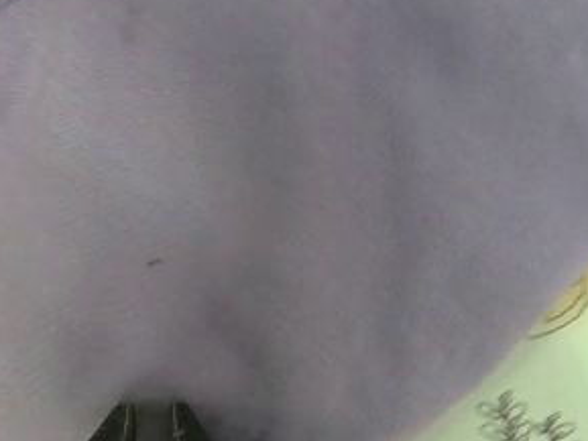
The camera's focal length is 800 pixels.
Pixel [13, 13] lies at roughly 0.134 metres from the camera.
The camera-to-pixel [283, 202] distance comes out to 0.137 metres.
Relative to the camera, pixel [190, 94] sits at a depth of 0.135 metres.
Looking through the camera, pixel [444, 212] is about 0.134 metres away.
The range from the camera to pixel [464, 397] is 0.143 metres.
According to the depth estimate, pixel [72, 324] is 0.140 metres from the camera.
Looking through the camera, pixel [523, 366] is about 0.143 metres away.
